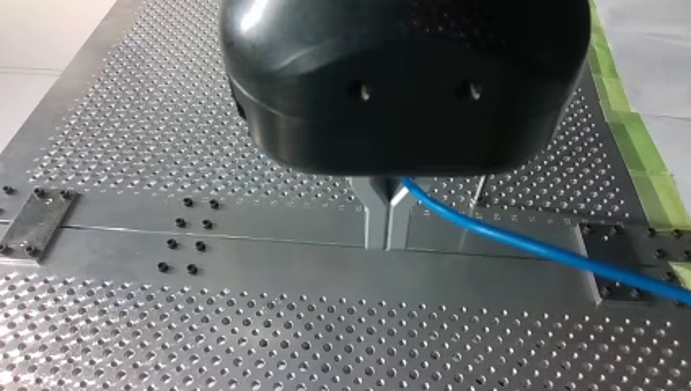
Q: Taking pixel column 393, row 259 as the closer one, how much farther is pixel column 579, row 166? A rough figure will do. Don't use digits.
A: Four inches
